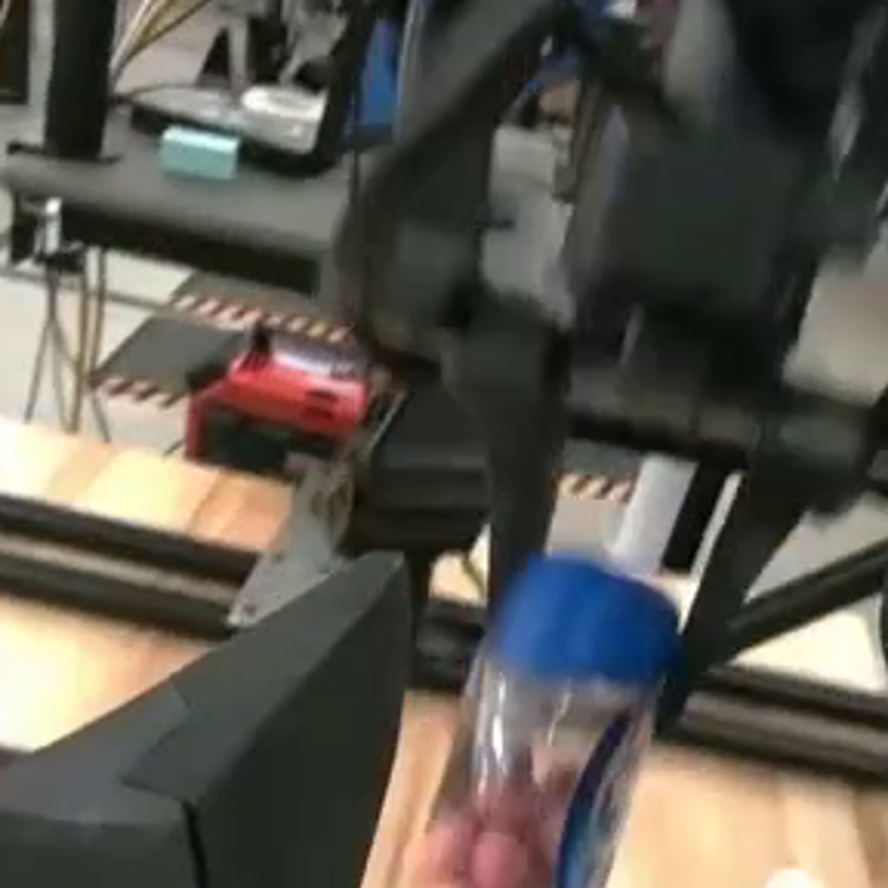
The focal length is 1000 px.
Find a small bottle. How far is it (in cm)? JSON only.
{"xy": [575, 658], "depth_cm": 21.3}
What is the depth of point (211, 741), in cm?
6.5
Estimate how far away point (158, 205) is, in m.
0.800
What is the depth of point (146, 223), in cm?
80.1
